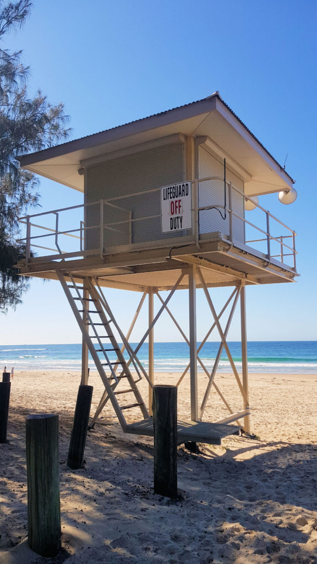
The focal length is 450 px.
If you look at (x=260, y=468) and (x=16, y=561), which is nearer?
(x=16, y=561)

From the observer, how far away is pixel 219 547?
4.67 m

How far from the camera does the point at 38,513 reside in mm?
4141

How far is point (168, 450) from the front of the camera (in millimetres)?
5957

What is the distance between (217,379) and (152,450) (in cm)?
2195

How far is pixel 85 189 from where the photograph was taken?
11078 millimetres

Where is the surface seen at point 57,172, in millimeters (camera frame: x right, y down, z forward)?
(-2632, -2861, 11750)

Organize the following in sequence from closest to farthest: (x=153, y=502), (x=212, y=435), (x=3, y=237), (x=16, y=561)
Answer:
(x=16, y=561) → (x=153, y=502) → (x=212, y=435) → (x=3, y=237)

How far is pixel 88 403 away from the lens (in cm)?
726

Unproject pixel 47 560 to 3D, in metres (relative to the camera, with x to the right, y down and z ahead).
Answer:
(-1.00, 2.50, 4.05)

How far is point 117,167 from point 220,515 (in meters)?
7.65

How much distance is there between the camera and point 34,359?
68375mm

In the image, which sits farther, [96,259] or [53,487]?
[96,259]

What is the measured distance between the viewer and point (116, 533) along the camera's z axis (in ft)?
15.3

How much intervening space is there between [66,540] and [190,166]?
717 centimetres

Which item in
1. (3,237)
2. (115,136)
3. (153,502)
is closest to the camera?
(153,502)

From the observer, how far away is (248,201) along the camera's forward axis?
521 inches

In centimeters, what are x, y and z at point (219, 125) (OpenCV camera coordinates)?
(124, -316, 909)

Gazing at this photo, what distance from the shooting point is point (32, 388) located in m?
22.6

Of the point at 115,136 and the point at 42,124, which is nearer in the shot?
the point at 115,136

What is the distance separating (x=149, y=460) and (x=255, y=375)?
27522 mm

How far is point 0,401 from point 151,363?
548 centimetres

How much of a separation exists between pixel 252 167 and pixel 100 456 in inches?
305
